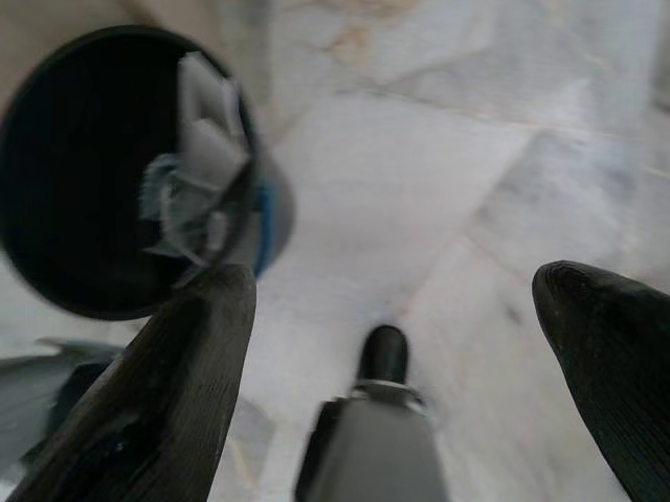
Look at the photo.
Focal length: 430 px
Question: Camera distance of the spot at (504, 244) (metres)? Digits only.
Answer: 0.638

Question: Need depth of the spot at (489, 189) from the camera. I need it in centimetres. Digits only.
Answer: 64.4

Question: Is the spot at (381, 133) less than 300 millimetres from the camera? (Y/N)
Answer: N

